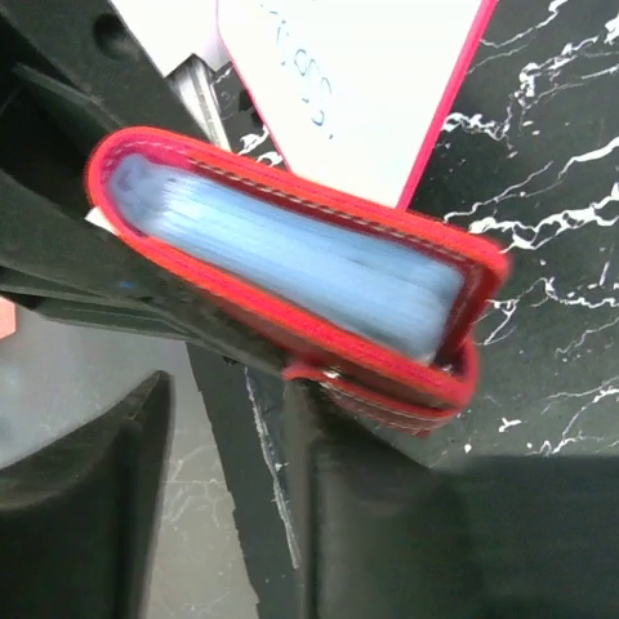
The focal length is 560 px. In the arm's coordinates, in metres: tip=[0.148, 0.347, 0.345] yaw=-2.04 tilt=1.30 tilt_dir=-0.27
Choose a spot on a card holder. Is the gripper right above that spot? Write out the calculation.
Card holder: at (370, 328)
Going straight down, the gripper lands at: (499, 468)
Gap right in the picture: about 0.056 m (as if seen from straight overhead; perspective puts the point's pixel left of the landing spot)
Gap up in the picture: about -0.007 m (as if seen from straight overhead; perspective puts the point's pixel above the landing spot)
Picture right, in the arm's axes = (cos(yaw), sin(yaw)) = (cos(-2.04), sin(-2.04)) = (-0.452, -0.892)
Picture up, in the arm's axes = (-sin(yaw), cos(yaw)) = (0.892, -0.452)
Move = gap right * picture right + gap up * picture up = 0.056 * (-0.452, -0.892) + (-0.007) * (0.892, -0.452) = (-0.032, -0.047) m
Target = tip + move = (0.148, 0.347) + (-0.032, -0.047) = (0.116, 0.300) m
Length of the move = sqrt((-0.032)^2 + (-0.047)^2) = 0.057 m
Lined up (within 0.02 m)? 0.057 >= 0.02, so no
